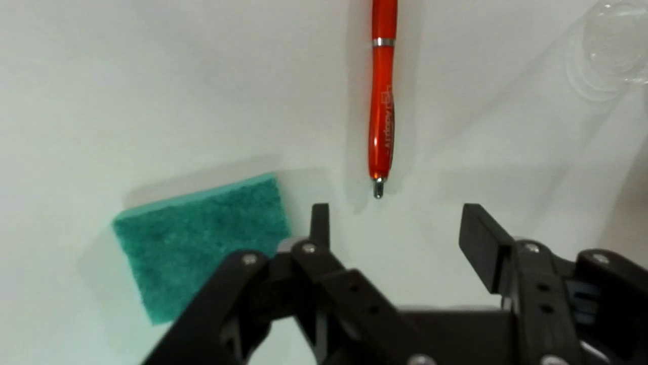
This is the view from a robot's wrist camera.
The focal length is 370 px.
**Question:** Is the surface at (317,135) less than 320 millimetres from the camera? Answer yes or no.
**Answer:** Yes.

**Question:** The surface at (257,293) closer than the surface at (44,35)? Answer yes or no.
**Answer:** Yes.

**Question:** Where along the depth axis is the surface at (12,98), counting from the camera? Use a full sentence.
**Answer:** Judging by eye, the surface at (12,98) is 179 millimetres from the camera.

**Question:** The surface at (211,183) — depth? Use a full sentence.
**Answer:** The camera is separated from the surface at (211,183) by 206 millimetres.

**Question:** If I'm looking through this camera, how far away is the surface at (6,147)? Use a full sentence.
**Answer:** The depth of the surface at (6,147) is 182 millimetres.

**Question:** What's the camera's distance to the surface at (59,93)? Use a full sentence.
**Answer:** Along the camera's viewing axis, the surface at (59,93) is 182 millimetres out.

